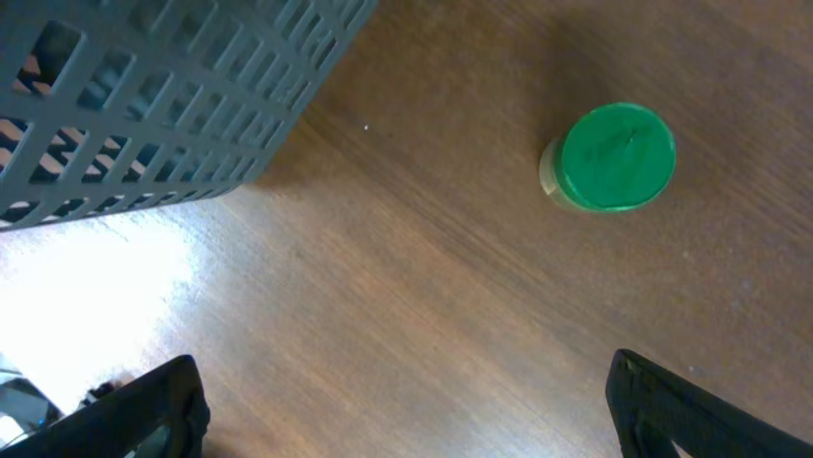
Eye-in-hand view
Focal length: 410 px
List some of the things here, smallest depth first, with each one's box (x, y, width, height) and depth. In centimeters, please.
1. gray plastic basket: [0, 0, 376, 230], 16.1 cm
2. jar with green lid: [539, 103, 137, 109], 25.1 cm

